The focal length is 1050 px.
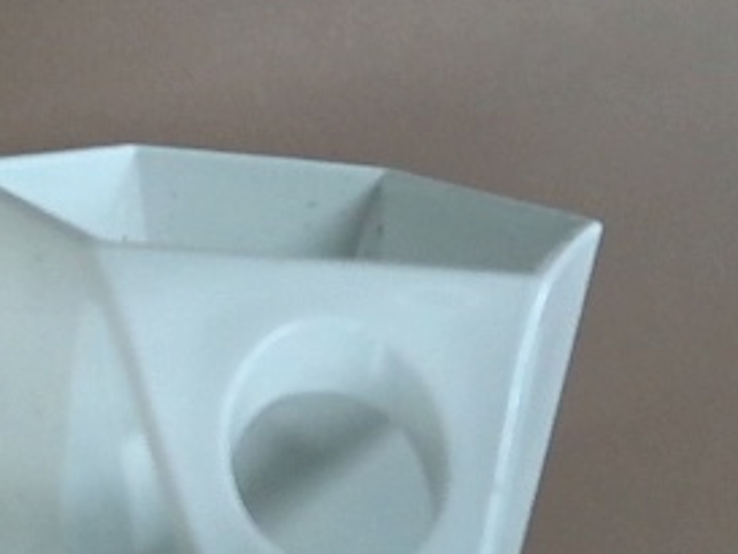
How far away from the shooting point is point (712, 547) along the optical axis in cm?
55.0

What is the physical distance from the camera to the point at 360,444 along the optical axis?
136mm

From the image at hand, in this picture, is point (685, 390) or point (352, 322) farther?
point (685, 390)

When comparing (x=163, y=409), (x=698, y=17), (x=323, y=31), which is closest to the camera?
(x=163, y=409)

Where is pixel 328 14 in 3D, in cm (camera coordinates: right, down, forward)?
(-1.7, -10.9, 43.6)

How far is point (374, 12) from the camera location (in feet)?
1.46

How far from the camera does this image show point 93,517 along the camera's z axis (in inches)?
5.25

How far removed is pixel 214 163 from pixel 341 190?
0.03m

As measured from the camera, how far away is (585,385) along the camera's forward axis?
507 millimetres

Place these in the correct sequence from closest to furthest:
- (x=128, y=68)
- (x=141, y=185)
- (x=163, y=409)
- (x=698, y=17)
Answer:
(x=163, y=409)
(x=141, y=185)
(x=128, y=68)
(x=698, y=17)

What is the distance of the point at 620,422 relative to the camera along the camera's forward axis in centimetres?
51.8

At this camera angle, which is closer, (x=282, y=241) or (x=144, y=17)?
(x=282, y=241)

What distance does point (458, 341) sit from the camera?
12.9 centimetres

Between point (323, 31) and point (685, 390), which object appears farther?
point (685, 390)

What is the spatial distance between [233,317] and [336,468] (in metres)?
0.03

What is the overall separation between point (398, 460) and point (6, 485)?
5.8 cm

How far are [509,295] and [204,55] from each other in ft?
1.01

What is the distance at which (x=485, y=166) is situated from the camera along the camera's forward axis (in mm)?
474

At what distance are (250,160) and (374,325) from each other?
0.09 m

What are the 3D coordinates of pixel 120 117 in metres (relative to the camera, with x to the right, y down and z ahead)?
(-0.097, -0.062, 0.402)

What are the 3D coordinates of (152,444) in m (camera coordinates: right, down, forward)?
(-0.026, 0.020, 0.124)

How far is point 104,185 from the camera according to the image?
19.0 centimetres

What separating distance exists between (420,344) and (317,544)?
3.2 centimetres
